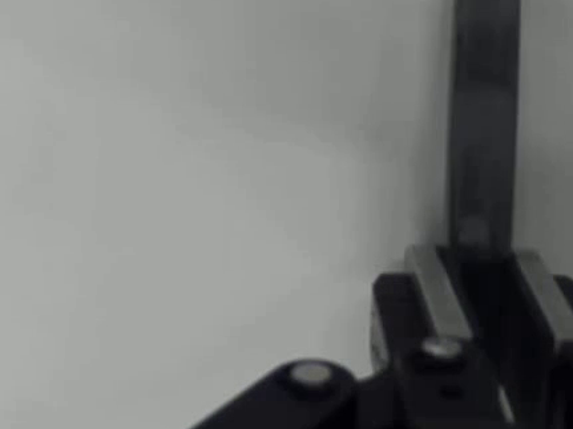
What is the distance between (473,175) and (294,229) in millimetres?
35

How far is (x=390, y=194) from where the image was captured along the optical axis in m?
0.169

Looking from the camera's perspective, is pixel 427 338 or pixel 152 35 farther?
pixel 152 35

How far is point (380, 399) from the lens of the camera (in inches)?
4.90

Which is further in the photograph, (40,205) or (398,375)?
(40,205)

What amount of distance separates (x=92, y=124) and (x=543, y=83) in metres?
0.082

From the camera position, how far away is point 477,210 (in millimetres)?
161

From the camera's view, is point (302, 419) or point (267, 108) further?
point (267, 108)

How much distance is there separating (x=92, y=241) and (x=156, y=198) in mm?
15

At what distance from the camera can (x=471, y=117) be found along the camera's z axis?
0.157 metres

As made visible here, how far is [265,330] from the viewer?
17.6 cm

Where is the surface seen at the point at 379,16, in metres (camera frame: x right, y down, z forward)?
(0.017, -0.035, 0.161)

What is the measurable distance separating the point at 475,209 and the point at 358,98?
0.029 metres

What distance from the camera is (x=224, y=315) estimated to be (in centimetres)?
17.6

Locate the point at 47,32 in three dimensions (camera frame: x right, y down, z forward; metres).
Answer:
(-0.043, -0.033, 0.164)

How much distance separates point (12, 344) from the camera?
0.587ft

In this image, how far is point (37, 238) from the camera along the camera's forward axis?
173mm

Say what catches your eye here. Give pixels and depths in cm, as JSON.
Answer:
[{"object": "knife", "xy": [484, 92], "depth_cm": 15.6}]
